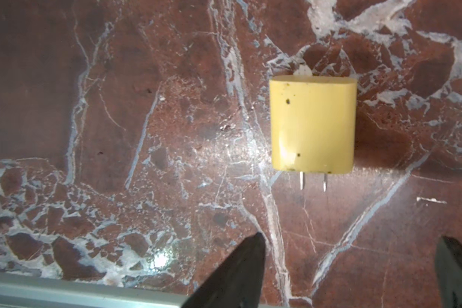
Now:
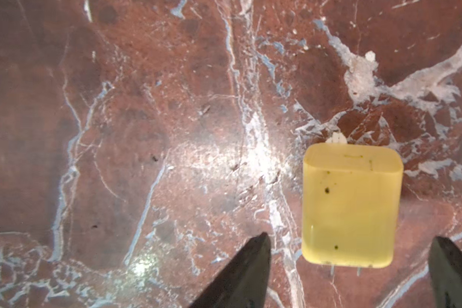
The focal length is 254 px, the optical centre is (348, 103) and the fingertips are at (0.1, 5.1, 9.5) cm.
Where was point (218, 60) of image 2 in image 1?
[199, 1]
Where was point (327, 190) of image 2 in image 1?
[287, 101]
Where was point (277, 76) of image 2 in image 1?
[250, 14]
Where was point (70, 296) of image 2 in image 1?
[81, 217]
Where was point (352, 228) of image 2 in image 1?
[312, 137]
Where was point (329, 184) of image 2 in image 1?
[289, 96]
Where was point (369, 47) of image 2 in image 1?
out of view
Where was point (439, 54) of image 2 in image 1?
out of view
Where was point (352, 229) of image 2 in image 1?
[312, 138]
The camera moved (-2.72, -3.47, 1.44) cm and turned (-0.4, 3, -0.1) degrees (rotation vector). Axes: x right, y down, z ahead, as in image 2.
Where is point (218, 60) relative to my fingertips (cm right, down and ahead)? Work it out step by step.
In image 1: (199, 1)
Lens distortion: small
With the camera's turn undone = (199, 1) rotated by (0.4, -3, 0.1) degrees = (180, -5)
Shift in y = -5 − 60 = -65 px
Pixels from centre = -5 − 103 = -108 px
Depth = (focal length × move down − pixels from centre × move ahead) / shift = (254 × (-3.47) − (-108) × 1.44) / (-65) = (-881.38 − (-155.52)) / (-65) = -725.86 / (-65) = 11.2 cm
Right of the camera = (x − centre x) × depth / focal length = (218 − 348) × 11.2 / 254 = -5.7 cm
Down from the camera = (y − centre y) × depth / focal length = (60 − 103) × 11.2 / 254 = -1.9 cm
From the fingertips = (right, down, depth) − fingertips = (-5.7, -1.9, 11.2) − (0.1, 5.1, 9.5) = (-5.8, -7.0, 1.7) cm
Between the fingers? no
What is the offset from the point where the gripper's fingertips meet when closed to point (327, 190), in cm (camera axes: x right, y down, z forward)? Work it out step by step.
In image 1: (287, 101)
Lens distortion: small
With the camera's turn undone = (287, 101) rotated by (0.4, -3, 0.1) degrees = (273, 99)
Shift in y = 99 − 190 = -91 px
Pixels from centre = 99 − 103 = -4 px
Depth = (focal length × move down − pixels from centre × move ahead) / shift = (254 × (-3.47) − (-4) × 1.44) / (-91) = (-881.38 − (-5.76)) / (-91) = -875.62 / (-91) = 9.6 cm
Right of the camera ≈ -0.8 cm
Down from the camera ≈ 3.1 cm
From the fingertips = (right, down, depth) − fingertips = (-0.8, 3.1, 9.6) − (0.1, 5.1, 9.5) = (-0.9, -2.0, 0.1) cm
Between the fingers? maybe
